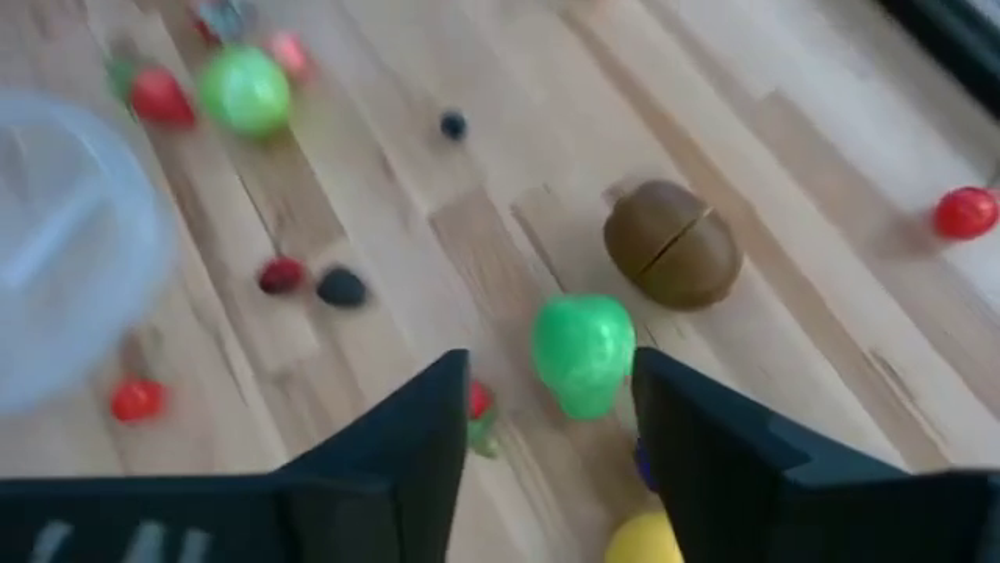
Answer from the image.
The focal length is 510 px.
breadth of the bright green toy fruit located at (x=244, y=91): 2 inches
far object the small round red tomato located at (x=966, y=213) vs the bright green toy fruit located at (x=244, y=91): The bright green toy fruit
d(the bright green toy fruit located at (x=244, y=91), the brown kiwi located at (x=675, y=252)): 10 inches
